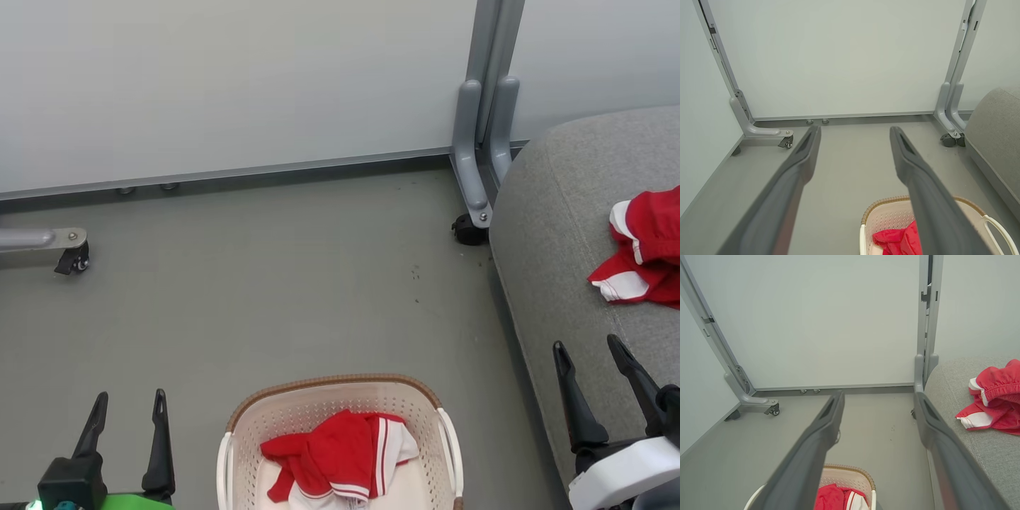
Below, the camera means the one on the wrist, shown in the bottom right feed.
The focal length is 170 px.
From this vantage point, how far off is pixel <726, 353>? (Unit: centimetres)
96 cm
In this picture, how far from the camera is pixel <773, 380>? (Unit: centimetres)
104 cm
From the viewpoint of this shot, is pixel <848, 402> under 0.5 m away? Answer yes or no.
No
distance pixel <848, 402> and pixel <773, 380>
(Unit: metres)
0.45 m
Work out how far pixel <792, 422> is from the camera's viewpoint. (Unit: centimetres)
91 cm
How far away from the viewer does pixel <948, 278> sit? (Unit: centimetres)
60 cm
